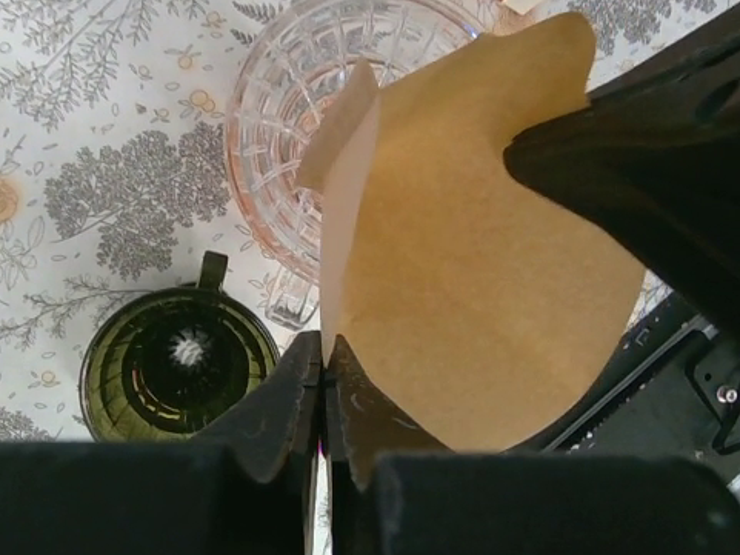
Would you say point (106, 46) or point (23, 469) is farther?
point (106, 46)

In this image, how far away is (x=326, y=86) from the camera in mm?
397

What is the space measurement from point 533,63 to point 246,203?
11.11 inches

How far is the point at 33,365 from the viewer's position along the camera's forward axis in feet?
1.202

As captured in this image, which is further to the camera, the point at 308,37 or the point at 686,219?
the point at 308,37

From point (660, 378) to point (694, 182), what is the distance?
0.419 metres

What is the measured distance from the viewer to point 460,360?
0.553 feet

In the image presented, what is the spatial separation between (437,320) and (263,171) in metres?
0.255

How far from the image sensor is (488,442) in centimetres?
17.1

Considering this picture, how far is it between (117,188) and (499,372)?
0.955 feet

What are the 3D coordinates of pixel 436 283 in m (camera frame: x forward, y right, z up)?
(0.166, 0.018, -0.002)

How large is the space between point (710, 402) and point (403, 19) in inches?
14.83

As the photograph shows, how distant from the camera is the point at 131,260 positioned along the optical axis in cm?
37.6

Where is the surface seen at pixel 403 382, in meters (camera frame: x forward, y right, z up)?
(0.163, 0.009, -0.028)

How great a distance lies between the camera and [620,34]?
451 mm

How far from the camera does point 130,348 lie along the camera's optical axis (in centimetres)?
33.4

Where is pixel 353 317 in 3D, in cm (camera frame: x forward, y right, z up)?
(15.6, -0.5, -1.0)

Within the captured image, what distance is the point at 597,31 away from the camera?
0.446m

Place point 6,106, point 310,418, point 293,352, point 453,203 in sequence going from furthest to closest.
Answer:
point 6,106 > point 453,203 > point 293,352 > point 310,418

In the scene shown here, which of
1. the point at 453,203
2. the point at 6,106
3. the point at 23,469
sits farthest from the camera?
the point at 6,106

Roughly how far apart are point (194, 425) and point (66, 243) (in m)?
0.140

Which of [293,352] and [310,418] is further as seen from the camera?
[293,352]

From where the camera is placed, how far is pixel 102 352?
1.000 ft
